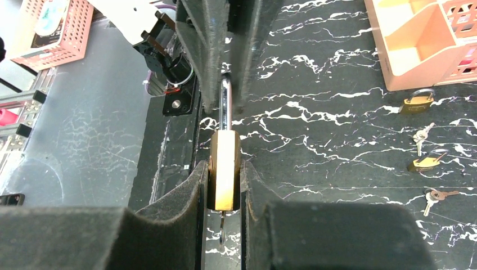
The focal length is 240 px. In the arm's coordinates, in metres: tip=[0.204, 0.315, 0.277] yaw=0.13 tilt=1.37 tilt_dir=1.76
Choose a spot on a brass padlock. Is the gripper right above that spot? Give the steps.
Brass padlock: at (224, 162)
Going straight down, the gripper lands at: (226, 166)
Offset right in the image ≈ 0.007 m
Offset up in the image ≈ -0.008 m
Image right, in the arm's axes = (cos(yaw), sin(yaw)) = (cos(0.13), sin(0.13)) = (0.992, 0.130)
Image up, in the arm's axes = (-sin(yaw), cos(yaw)) = (-0.130, 0.992)
Move = offset right × image right + offset up × image up = 0.007 × (0.992, 0.130) + (-0.008) × (-0.130, 0.992) = (0.008, -0.007) m
Goal = tip + move = (0.204, 0.315) + (0.008, -0.007) = (0.212, 0.308) m
Distance to move = √(0.008² + (-0.007)²) = 0.011 m
Lined up (within 0.02 m)? 0.011 < 0.02, so yes
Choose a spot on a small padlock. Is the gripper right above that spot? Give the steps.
Small padlock: at (416, 104)
Going straight down, the gripper lands at: (226, 166)
Offset right in the image ≈ 0.215 m
Offset up in the image ≈ 0.151 m
Image right, in the arm's axes = (cos(yaw), sin(yaw)) = (cos(0.13), sin(0.13)) = (0.992, 0.130)
Image up, in the arm's axes = (-sin(yaw), cos(yaw)) = (-0.130, 0.992)
Move = offset right × image right + offset up × image up = 0.215 × (0.992, 0.130) + 0.151 × (-0.130, 0.992) = (0.194, 0.178) m
Goal = tip + move = (0.204, 0.315) + (0.194, 0.178) = (0.398, 0.493) m
Distance to move = √(0.194² + 0.178²) = 0.263 m
Lined up (within 0.02 m)? 0.263 ≥ 0.02, so no
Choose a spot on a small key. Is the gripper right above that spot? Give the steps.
Small key: at (431, 201)
Going straight down, the gripper lands at: (226, 166)
Offset right in the image ≈ 0.202 m
Offset up in the image ≈ 0.019 m, ignoring height (the point only appears below the landing spot because of the viewpoint)
Image right, in the arm's axes = (cos(yaw), sin(yaw)) = (cos(0.13), sin(0.13)) = (0.992, 0.130)
Image up, in the arm's axes = (-sin(yaw), cos(yaw)) = (-0.130, 0.992)
Move = offset right × image right + offset up × image up = 0.202 × (0.992, 0.130) + 0.019 × (-0.130, 0.992) = (0.198, 0.045) m
Goal = tip + move = (0.204, 0.315) + (0.198, 0.045) = (0.402, 0.360) m
Distance to move = √(0.198² + 0.045²) = 0.203 m
Lined up (within 0.02 m)? 0.203 ≥ 0.02, so no
